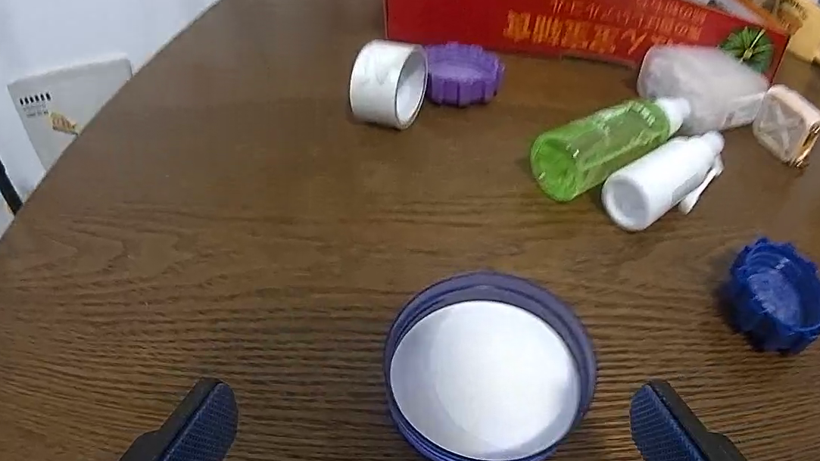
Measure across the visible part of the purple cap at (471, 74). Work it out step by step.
Physical span ≈ 4.3 cm
Opposite edges: (428, 74), (503, 74)
Apparent span = 503 - 428 = 75 px
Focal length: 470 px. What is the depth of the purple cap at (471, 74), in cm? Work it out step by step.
Distance = focal length * physical span / apparent span = 470 * 4.3 / 75 = 26.9 cm
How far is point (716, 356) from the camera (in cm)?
15.5
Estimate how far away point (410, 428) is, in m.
0.130
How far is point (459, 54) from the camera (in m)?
0.272
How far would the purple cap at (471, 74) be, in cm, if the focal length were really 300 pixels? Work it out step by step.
Distance = focal length * physical span / apparent span = 300 * 4.3 / 75 = 17.2 cm
